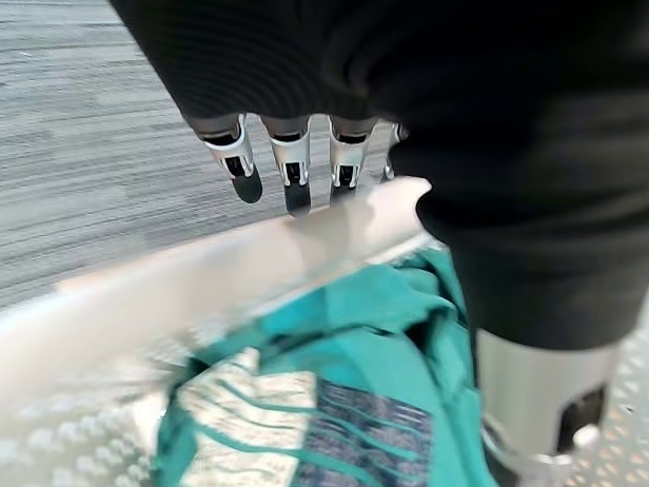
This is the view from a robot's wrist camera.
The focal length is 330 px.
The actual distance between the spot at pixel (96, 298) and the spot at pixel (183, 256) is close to 2.9 cm.
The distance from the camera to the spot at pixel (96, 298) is 10.0 cm.
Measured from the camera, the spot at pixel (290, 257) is 13.2 cm away.
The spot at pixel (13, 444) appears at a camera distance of 8.9 cm.
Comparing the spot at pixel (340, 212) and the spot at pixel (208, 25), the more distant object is the spot at pixel (340, 212).
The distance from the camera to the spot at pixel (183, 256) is 11.8 cm.
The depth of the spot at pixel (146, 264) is 11.1 cm.
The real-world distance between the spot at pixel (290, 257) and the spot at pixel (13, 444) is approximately 9.9 cm.
